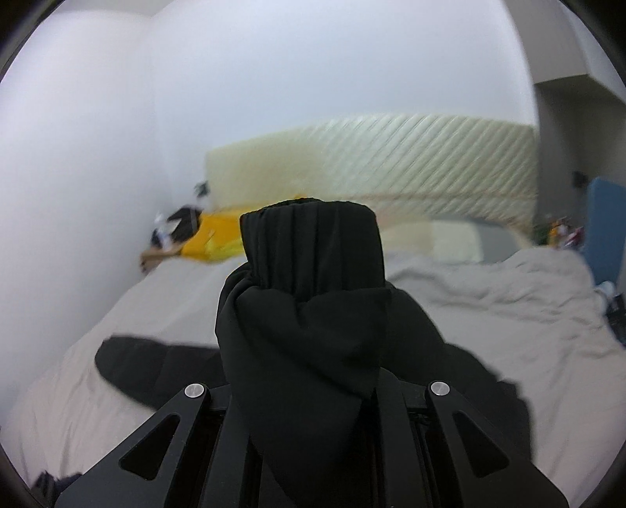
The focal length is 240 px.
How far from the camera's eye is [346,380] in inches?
2.57

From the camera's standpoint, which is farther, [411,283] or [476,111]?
[476,111]

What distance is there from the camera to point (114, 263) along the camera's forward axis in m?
1.09

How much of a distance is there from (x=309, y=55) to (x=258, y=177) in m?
0.70

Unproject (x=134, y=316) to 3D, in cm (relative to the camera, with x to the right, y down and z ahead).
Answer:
(-62.9, 20.0, 66.6)

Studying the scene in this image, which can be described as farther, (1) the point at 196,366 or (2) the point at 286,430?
(1) the point at 196,366

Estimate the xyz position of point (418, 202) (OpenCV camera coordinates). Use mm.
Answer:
(461, -251, 962)

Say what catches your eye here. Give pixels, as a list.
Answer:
- sleeve cuff (313,250)

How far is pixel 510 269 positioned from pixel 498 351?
0.979 ft

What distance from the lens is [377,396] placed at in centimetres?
6.4

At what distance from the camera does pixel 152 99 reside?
1.13 metres

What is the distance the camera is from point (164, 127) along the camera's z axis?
1.26 m

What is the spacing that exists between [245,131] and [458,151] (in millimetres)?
1061

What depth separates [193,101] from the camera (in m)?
1.12

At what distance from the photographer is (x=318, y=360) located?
0.227 ft

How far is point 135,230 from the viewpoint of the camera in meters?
1.24

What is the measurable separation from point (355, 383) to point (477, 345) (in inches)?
19.18

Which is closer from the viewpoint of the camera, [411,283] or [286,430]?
[286,430]
